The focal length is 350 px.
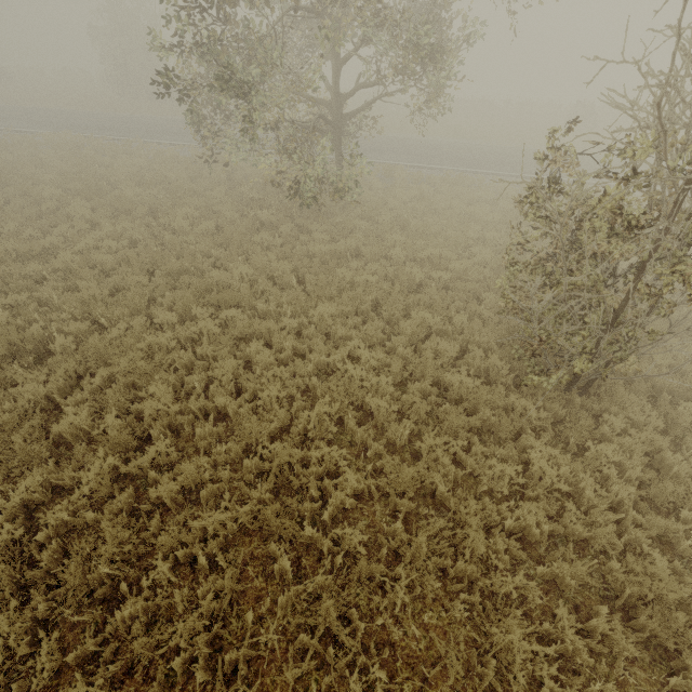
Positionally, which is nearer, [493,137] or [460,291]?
[460,291]

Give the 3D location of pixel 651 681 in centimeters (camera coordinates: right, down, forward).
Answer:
(326, 358, 369)

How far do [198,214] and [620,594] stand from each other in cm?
1326

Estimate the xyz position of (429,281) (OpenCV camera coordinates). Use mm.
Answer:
(2236, -1717, 9234)

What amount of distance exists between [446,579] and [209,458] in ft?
11.7

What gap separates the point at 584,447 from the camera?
232 inches

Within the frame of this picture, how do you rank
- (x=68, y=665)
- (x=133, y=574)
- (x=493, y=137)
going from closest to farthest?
(x=68, y=665) < (x=133, y=574) < (x=493, y=137)

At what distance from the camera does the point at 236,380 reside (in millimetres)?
6664

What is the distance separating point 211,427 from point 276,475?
1.27 meters

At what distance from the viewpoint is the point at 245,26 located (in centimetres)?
811

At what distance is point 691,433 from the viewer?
5910 millimetres

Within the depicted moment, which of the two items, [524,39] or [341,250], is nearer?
[341,250]

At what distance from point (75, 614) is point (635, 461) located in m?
7.54

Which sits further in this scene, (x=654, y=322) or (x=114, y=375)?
(x=654, y=322)

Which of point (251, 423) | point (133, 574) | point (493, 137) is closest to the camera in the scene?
point (133, 574)

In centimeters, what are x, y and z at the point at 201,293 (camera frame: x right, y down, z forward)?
(-352, -128, 845)

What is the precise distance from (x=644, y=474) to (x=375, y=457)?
13.7ft

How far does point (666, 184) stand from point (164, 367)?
7.92 metres

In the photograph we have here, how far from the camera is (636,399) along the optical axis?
255 inches

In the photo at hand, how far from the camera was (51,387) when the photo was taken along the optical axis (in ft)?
19.3

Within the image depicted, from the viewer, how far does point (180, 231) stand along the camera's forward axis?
10.8 metres

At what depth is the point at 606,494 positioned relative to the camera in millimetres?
4914
